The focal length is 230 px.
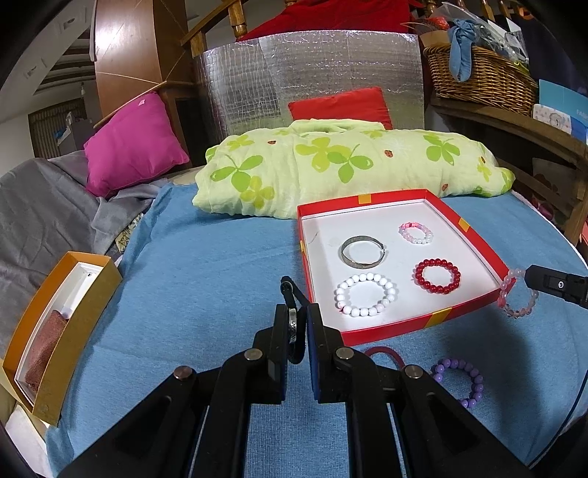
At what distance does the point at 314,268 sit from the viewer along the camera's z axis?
0.998 ft

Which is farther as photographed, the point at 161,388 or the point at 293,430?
the point at 293,430

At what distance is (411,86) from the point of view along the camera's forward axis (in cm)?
70.1

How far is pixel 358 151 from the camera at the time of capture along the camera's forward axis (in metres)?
0.408

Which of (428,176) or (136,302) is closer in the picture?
(136,302)

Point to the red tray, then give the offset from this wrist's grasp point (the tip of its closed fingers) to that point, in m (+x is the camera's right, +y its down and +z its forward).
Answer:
(397, 330), offset (0.101, 0.041, 0.064)

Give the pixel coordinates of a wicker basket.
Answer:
(484, 77)

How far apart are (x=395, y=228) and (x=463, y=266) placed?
5.05 inches

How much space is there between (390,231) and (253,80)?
2.935 ft

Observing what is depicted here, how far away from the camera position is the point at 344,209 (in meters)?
0.404

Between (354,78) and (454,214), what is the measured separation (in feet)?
2.677

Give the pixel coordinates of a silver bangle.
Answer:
(362,264)

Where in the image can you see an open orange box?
[74, 331]

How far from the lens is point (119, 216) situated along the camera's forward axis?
476 millimetres

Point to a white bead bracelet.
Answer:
[363,313]

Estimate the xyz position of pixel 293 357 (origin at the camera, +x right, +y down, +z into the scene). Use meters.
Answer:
(0.000, 0.057, 0.114)

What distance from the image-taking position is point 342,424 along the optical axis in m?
0.149

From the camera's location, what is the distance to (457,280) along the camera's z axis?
0.748ft

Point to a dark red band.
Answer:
(382, 350)

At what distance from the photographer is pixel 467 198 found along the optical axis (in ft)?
1.316

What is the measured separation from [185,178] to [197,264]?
42.3 cm

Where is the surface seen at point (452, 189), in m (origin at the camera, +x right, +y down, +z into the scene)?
(0.346, -0.138, 0.388)

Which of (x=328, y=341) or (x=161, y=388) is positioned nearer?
(x=161, y=388)
